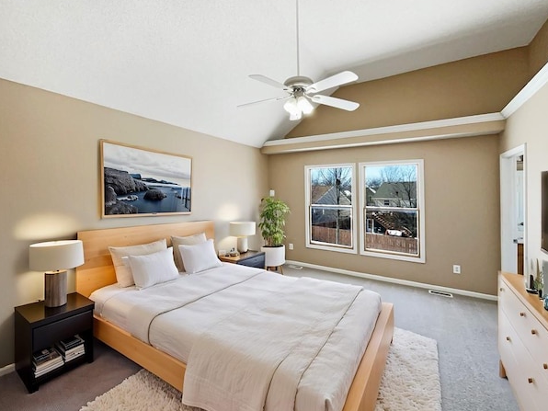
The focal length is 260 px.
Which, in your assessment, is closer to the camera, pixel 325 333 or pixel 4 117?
pixel 325 333

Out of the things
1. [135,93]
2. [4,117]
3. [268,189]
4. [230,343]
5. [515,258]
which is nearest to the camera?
[230,343]

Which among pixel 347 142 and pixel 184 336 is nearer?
pixel 184 336

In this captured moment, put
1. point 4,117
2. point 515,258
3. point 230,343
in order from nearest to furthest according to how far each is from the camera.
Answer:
point 230,343 → point 4,117 → point 515,258

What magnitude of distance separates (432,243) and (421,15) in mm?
3208

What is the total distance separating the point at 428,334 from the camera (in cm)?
293

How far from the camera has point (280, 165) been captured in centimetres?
583

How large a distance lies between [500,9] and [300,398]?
4304mm

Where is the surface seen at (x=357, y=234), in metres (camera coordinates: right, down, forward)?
(1.57, 0.56, 5.02)

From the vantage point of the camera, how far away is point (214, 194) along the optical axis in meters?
4.53

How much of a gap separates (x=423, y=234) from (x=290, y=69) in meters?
3.39

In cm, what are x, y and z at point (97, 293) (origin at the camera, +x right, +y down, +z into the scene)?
(-184, 92, 266)

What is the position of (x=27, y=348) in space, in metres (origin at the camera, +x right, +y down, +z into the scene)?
(-2.00, 1.16, 2.05)

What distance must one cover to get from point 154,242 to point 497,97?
5212mm

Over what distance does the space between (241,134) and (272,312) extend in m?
3.50

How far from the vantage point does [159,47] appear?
2.74 meters

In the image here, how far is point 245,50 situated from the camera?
3.27 m

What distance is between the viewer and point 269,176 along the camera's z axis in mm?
5988

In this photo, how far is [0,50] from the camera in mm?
2106

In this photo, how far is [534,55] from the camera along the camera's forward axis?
3.50 m

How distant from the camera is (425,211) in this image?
4.38 m

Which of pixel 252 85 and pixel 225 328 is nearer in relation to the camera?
pixel 225 328

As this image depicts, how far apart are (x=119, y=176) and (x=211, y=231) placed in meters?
1.66
